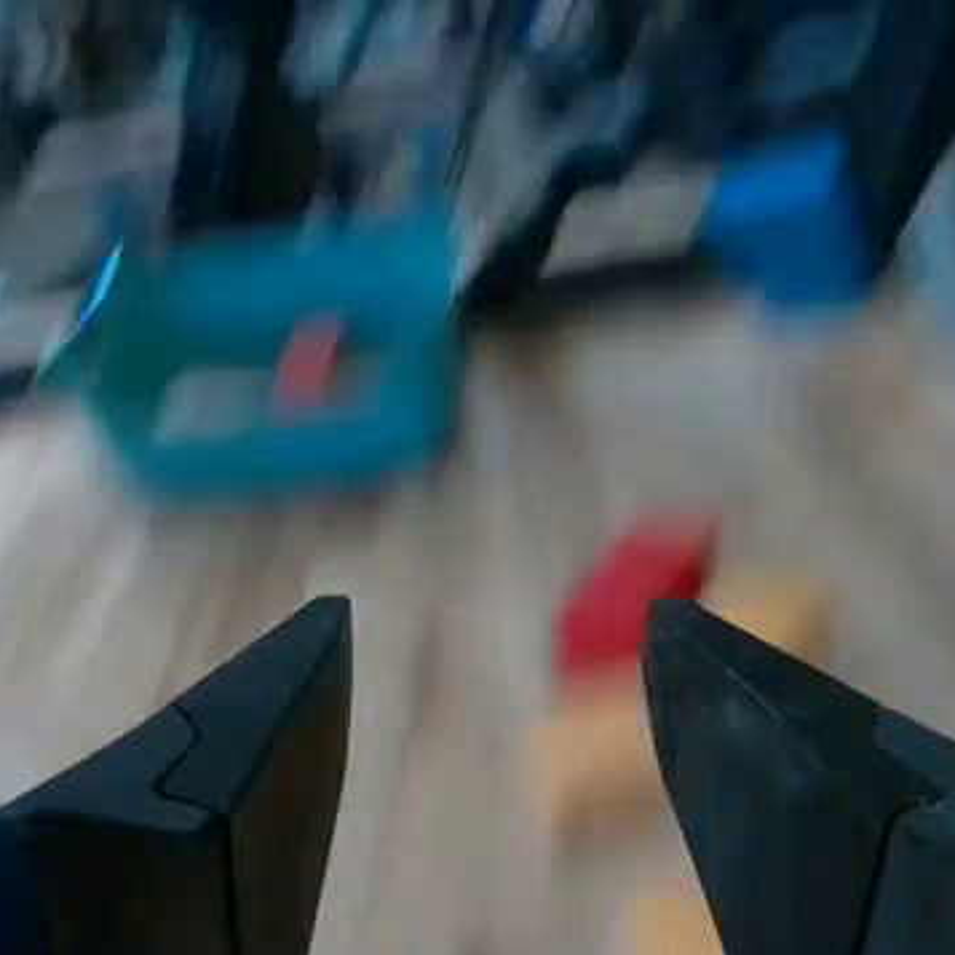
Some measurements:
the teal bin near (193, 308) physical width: 18.4 cm
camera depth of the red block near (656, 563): 28.7 cm
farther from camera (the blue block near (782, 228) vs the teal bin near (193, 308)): The teal bin
